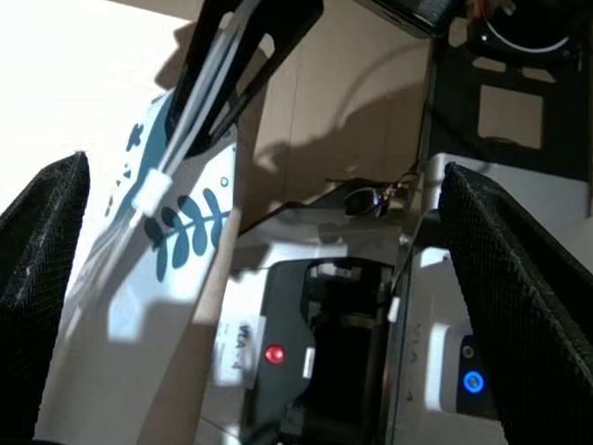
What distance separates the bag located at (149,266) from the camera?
199 mm
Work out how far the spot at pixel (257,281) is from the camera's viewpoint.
828 mm
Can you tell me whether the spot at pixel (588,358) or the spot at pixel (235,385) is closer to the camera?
the spot at pixel (588,358)
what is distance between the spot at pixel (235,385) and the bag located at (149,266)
623 mm
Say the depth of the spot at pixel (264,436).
787 mm
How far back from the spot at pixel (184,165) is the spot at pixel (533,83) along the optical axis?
344 mm
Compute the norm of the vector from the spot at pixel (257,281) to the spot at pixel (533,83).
443 mm
